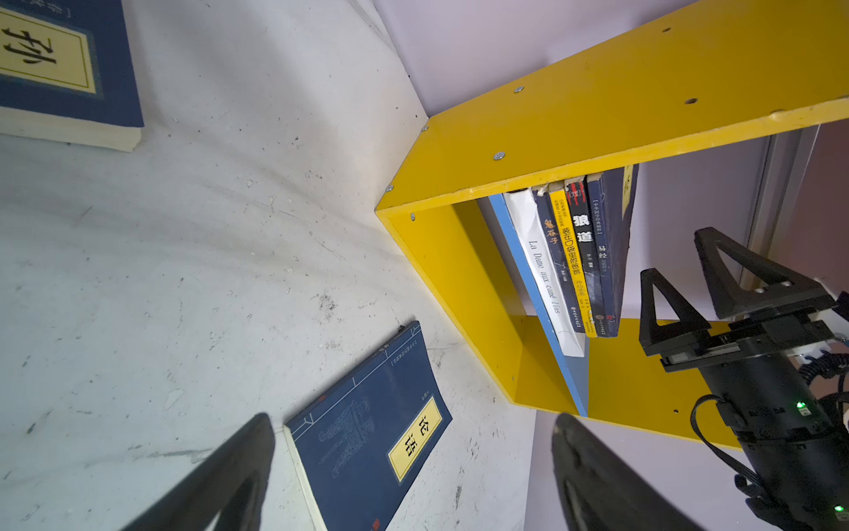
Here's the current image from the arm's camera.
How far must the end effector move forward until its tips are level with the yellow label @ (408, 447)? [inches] Approx. 5.8 in.
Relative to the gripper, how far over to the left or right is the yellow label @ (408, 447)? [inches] Left 0.3 in.
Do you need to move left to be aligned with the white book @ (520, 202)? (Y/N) N.
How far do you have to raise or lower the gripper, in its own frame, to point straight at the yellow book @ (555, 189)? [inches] Up 1.2 in.
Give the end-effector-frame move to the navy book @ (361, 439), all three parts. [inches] Left 2.0 in, then down 7.0 in, then forward 4.8 in.
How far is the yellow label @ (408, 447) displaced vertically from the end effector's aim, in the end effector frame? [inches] Down 9.0 in.
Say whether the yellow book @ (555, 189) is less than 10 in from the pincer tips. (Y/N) Y.
